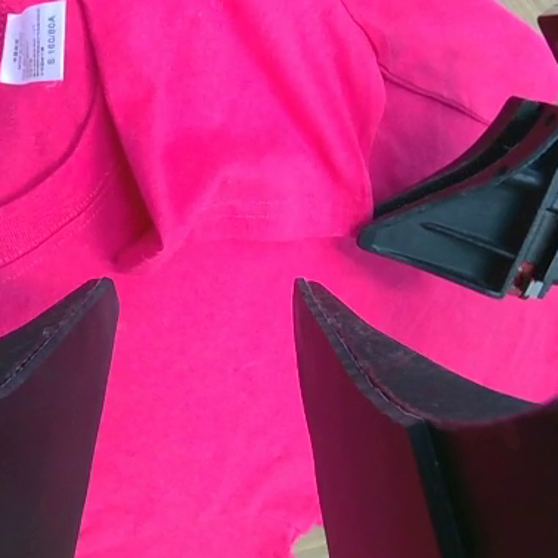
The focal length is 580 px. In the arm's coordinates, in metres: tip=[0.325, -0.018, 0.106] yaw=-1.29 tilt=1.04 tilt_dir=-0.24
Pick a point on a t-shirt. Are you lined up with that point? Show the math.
T-shirt: pixel (244, 62)
Where the gripper would land if it went straight down: (55, 261)
Error right in the image ≈ 0.092 m
Error up in the image ≈ 0.088 m
Image right, in the arm's axes = (cos(yaw), sin(yaw)) = (cos(-1.29), sin(-1.29)) = (0.277, -0.961)
Image up, in the arm's axes = (-sin(yaw), cos(yaw)) = (0.961, 0.277)
Move = error right × image right + error up × image up = 0.092 × (0.277, -0.961) + 0.088 × (0.961, 0.277) = (0.110, -0.064) m
New position = tip + move = (0.325, -0.018) + (0.110, -0.064) = (0.435, -0.082) m
Distance to move = √(0.110² + (-0.064)²) = 0.127 m
Lined up (within 0.02 m)? 0.127 ≥ 0.02, so no
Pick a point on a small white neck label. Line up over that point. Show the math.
Small white neck label: pixel (34, 40)
Where the gripper would land if it went straight down: (55, 261)
Error right in the image ≈ -0.018 m
Error up in the image ≈ 0.076 m
Image right, in the arm's axes = (cos(yaw), sin(yaw)) = (cos(-1.29), sin(-1.29)) = (0.277, -0.961)
Image up, in the arm's axes = (-sin(yaw), cos(yaw)) = (0.961, 0.277)
Move = error right × image right + error up × image up = -0.018 × (0.277, -0.961) + 0.076 × (0.961, 0.277) = (0.068, 0.038) m
New position = tip + move = (0.325, -0.018) + (0.068, 0.038) = (0.393, 0.020) m
Distance to move = √(0.068² + 0.038²) = 0.078 m
Lined up before moving (within 0.02 m)? 0.078 ≥ 0.02, so no
